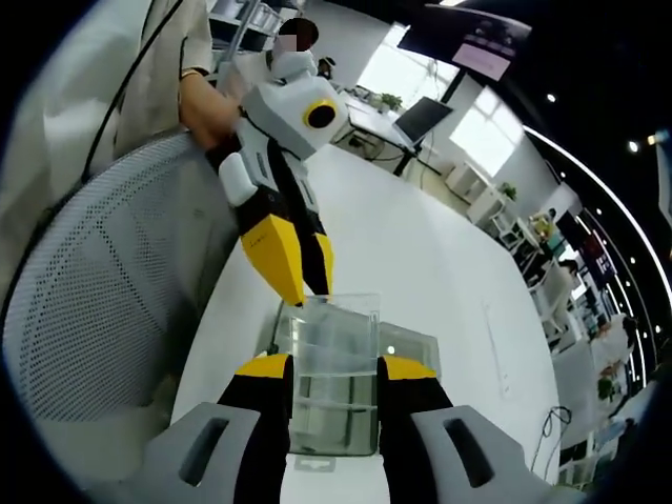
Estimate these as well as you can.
Question: Range to the box at (x=416, y=345)? Reply in plain English.
Answer: The camera is 27.6 centimeters from the box at (x=416, y=345).

Question: Next, the distance between the spot at (x=222, y=362) and the box at (x=416, y=345). Reply in plain English.
Answer: They're about 24.7 centimeters apart.

Question: Tell me the distance between the camera and the spot at (x=398, y=289). Reply in plain English.
Answer: The spot at (x=398, y=289) sits about 37.3 centimeters away.

Question: I want to know how far the spot at (x=222, y=362) is from the camera. Reply in plain English.
Answer: The depth is 18.9 centimeters.

